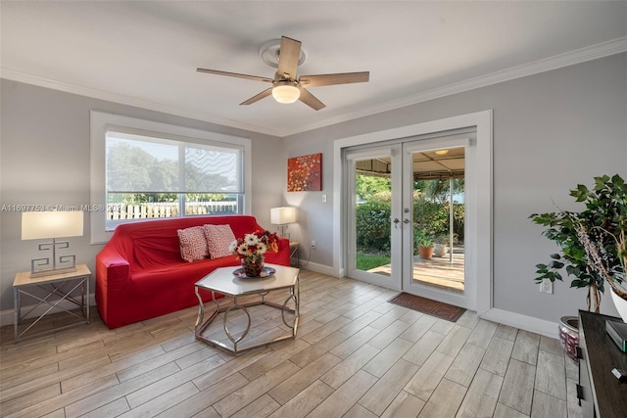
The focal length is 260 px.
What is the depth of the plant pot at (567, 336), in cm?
193.0
